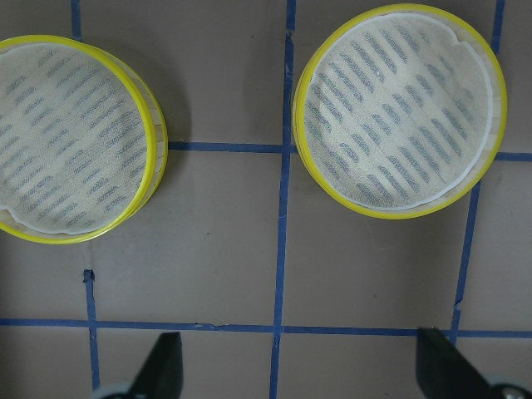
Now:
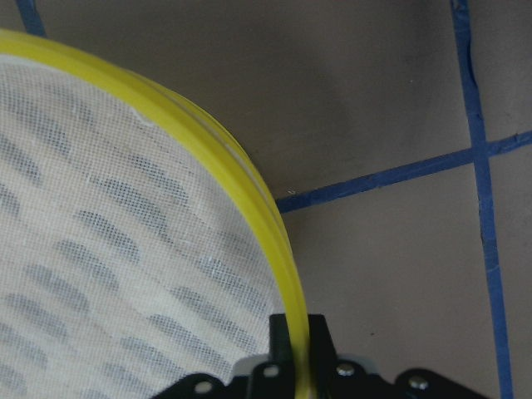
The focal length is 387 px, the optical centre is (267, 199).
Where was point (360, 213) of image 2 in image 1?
[215, 162]
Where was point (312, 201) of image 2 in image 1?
[192, 148]
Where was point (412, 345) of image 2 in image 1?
[229, 248]
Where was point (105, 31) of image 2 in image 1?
[108, 31]
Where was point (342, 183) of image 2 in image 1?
[209, 143]
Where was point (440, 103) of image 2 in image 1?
[269, 116]
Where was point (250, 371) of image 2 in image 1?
on the gripper
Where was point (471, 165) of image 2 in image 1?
[280, 154]
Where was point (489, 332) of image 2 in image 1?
[274, 254]
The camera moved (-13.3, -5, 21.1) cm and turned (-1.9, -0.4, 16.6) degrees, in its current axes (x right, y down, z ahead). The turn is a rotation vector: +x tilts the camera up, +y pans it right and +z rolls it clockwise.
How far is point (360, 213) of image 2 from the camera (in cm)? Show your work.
Same point in image 1: (215, 162)
Lens distortion: small
Without the rotation = (215, 162) rotated by (1.9, 0.4, -16.6) degrees = (207, 165)
Parallax in x = 207 - 360 = -153 px
Pixels from centre = 207 - 267 = -60 px
Depth = (focal length · move right - pixels from centre · move ahead) / parallax = (387 · (-13.3) - (-60) · 21.1) / (-153) = (-5147.1 - (-1266)) / (-153) = -3881.1 / (-153) = 25.4 cm
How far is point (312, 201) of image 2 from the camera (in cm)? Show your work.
Same point in image 1: (192, 148)
Lens distortion: small
Without the rotation = (192, 148) rotated by (1.9, 0.4, -16.6) degrees = (181, 158)
Parallax in x = 181 - 312 = -131 px
Pixels from centre = 181 - 267 = -86 px
Depth = (focal length · move right - pixels from centre · move ahead) / parallax = (387 · (-13.3) - (-86) · 21.1) / (-131) = (-5147.1 - (-1814.6)) / (-131) = -3332.5 / (-131) = 25.4 cm
